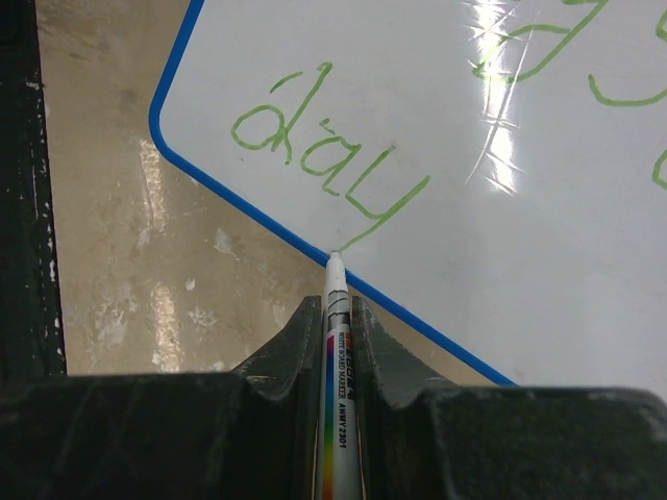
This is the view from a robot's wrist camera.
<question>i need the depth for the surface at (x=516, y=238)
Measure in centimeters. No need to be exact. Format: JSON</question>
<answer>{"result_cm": 19}</answer>
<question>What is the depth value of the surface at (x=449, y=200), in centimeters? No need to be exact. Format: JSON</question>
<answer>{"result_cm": 18}</answer>
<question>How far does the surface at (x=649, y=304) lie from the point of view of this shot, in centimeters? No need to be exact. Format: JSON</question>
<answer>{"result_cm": 18}</answer>
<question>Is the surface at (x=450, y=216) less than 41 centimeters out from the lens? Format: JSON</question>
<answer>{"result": true}</answer>
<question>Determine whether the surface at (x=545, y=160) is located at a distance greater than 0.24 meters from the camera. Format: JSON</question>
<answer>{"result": false}</answer>
